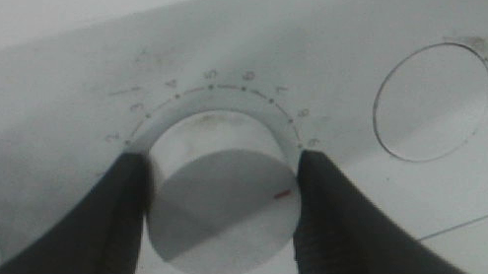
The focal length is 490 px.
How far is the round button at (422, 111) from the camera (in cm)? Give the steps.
Actual size ≈ 3.6 cm
Opposite edges: (385, 149), (478, 56)
Apparent size = sqrt((478 - 385)^2 + (149 - 56)^2) = 132 px
Depth = focal length * actual size / apparent size = 490 * 3.6 / 132 = 13.4 cm
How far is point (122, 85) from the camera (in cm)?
11.8
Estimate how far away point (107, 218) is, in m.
0.09
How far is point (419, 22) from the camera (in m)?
0.13
